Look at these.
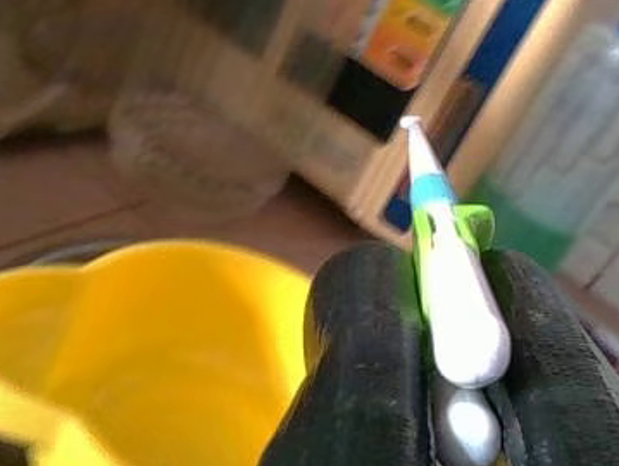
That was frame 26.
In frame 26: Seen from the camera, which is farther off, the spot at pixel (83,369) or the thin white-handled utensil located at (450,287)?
The spot at pixel (83,369)
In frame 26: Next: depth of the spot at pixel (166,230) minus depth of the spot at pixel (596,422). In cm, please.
27.8 cm
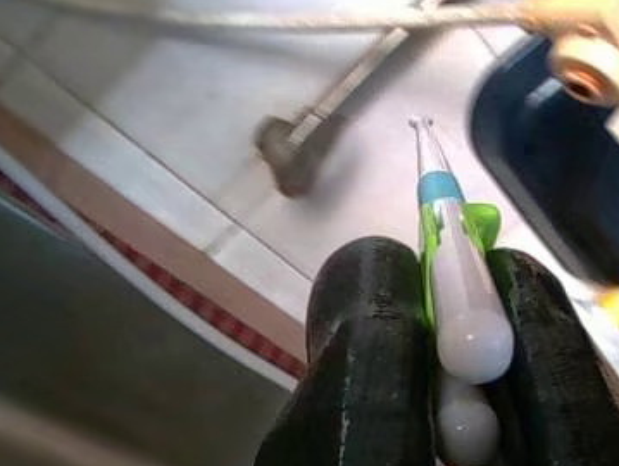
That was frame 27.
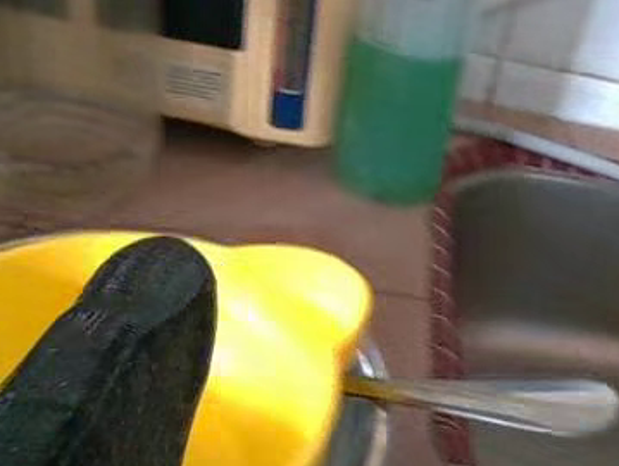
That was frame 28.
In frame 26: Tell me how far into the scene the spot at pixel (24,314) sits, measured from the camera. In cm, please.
18.8 cm
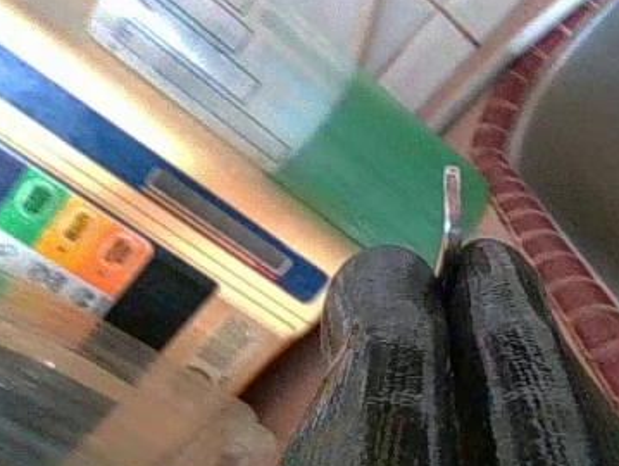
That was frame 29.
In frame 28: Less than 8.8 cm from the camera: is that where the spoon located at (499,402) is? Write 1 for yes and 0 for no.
0
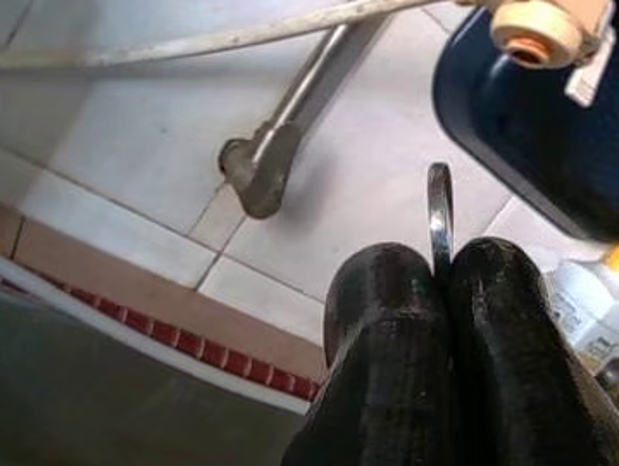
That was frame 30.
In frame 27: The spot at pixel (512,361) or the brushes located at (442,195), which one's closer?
The spot at pixel (512,361)
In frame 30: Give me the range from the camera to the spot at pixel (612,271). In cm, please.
59.8 cm
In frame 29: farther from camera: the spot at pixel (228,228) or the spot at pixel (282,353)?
The spot at pixel (282,353)
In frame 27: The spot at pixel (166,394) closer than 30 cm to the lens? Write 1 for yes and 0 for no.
0
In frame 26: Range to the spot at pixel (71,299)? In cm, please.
19.9 cm
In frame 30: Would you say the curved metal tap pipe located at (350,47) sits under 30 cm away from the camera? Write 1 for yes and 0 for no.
0
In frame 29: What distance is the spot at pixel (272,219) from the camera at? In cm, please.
30.4 cm
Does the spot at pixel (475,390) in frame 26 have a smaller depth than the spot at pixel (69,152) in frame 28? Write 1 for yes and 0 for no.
1
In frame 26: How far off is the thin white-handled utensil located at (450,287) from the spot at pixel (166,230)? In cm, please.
27.5 cm
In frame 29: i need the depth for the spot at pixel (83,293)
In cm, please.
31.9 cm
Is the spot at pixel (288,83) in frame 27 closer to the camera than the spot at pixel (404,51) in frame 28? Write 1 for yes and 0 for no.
0
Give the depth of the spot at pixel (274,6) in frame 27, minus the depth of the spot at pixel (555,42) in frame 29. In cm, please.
11.8 cm
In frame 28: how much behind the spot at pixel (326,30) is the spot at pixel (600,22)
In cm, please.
14.6 cm
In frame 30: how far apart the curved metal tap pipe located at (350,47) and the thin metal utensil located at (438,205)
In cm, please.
40.3 cm
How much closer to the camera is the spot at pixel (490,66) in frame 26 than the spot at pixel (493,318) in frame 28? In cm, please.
15.5 cm
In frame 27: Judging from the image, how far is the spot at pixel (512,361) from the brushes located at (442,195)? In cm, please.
4.1 cm
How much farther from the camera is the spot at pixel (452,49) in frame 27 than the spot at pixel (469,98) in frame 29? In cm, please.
12.7 cm
